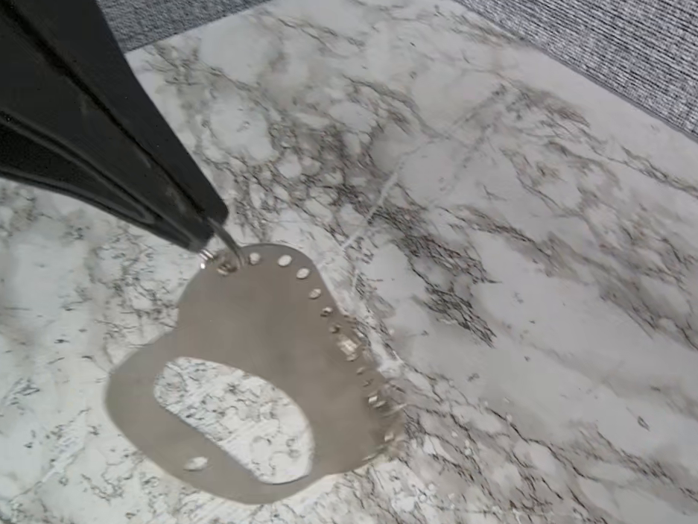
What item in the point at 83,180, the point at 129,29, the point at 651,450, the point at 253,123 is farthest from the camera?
the point at 129,29

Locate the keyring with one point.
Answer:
(259,330)

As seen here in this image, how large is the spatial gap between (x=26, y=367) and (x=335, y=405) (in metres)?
0.225

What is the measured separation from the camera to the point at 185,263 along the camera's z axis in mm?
437

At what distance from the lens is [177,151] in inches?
5.00

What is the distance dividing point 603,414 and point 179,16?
2.323 ft

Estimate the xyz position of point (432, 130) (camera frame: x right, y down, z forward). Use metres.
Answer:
(0.089, -0.125, 0.518)

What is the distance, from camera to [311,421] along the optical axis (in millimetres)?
337

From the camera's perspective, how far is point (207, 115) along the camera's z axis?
1.857 feet

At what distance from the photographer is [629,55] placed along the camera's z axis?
54.0 centimetres

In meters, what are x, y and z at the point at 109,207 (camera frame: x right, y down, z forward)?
(-0.058, -0.012, 0.137)

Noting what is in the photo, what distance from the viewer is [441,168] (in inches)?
18.98

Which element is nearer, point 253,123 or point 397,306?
point 397,306

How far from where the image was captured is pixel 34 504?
0.327 metres

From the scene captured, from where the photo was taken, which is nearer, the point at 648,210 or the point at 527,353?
the point at 527,353

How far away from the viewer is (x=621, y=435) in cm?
30.3

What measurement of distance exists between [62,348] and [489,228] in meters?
0.343

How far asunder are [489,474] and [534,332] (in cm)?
11.0
